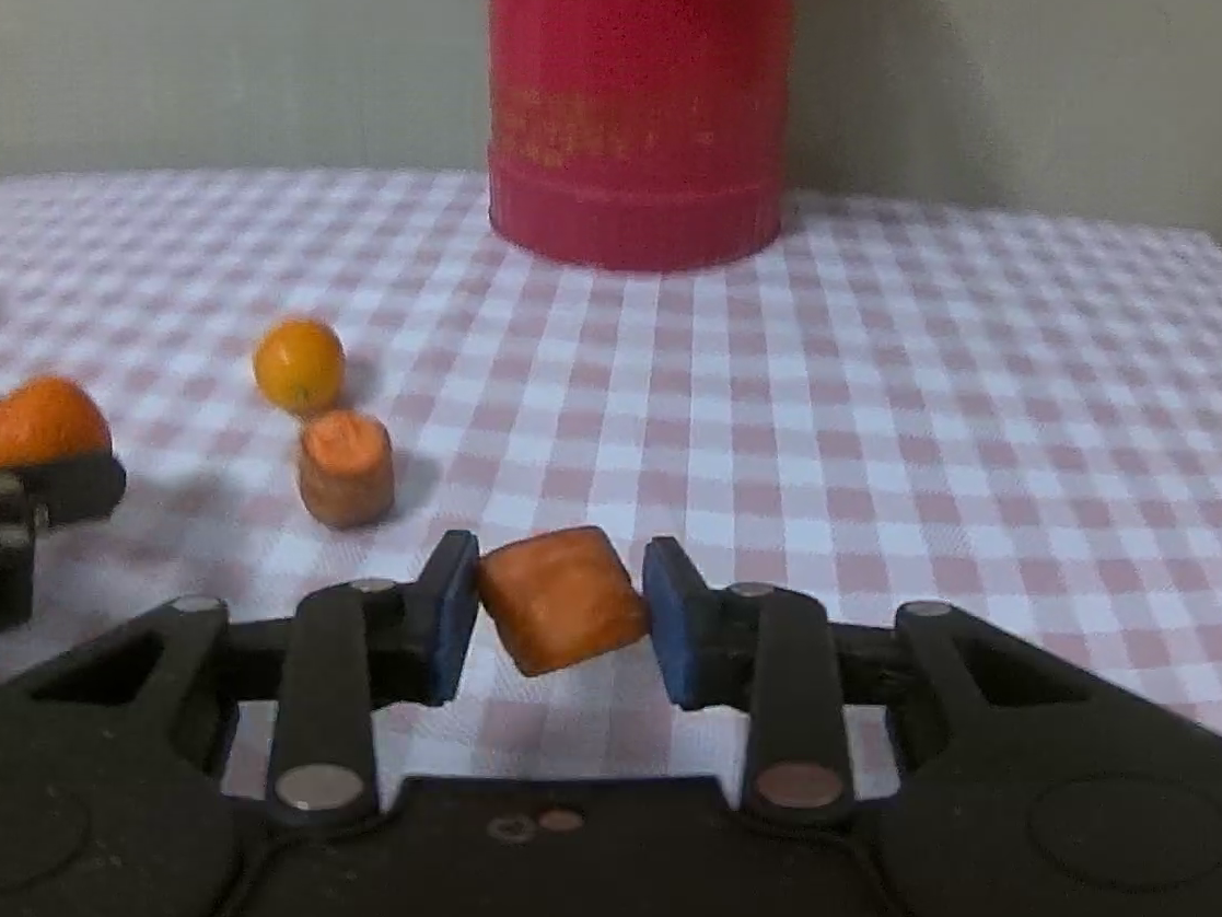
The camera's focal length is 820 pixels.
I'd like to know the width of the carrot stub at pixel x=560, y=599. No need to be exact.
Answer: 2 cm
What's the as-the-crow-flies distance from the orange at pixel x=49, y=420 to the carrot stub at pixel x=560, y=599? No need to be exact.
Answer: 15 cm
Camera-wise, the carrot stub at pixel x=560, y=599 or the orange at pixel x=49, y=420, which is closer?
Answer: the carrot stub
